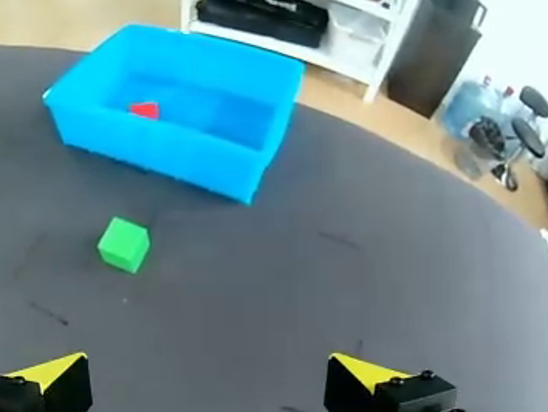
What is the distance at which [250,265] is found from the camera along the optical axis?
279 millimetres

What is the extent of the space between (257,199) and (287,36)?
5.240 ft

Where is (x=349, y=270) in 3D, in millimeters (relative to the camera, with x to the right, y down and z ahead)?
(71, 58, 299)

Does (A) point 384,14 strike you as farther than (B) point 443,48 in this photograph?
No

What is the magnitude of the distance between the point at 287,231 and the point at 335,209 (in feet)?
0.200

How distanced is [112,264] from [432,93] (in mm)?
1945

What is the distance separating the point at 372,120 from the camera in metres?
1.636

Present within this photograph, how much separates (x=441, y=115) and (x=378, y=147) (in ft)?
5.851

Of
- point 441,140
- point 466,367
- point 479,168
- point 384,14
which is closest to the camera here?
point 466,367

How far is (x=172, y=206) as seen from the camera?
0.965 ft

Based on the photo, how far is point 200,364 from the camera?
22.2 centimetres

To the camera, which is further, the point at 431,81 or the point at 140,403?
the point at 431,81

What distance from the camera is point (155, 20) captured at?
5.868 feet

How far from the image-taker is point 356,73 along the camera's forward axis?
164.9 cm

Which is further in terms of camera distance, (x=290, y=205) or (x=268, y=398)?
(x=290, y=205)

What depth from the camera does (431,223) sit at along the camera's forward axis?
0.359 m

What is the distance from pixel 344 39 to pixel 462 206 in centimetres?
143.1

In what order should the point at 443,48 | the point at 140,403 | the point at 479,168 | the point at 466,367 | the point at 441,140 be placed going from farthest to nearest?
the point at 441,140, the point at 479,168, the point at 443,48, the point at 466,367, the point at 140,403

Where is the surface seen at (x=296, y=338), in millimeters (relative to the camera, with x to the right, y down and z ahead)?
(21, 106, 252)

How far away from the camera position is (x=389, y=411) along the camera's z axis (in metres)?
0.067

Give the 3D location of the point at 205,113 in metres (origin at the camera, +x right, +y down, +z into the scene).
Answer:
(-0.077, -0.109, 0.369)

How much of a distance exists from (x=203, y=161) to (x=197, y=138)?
0.028 meters

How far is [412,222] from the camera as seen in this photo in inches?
13.83
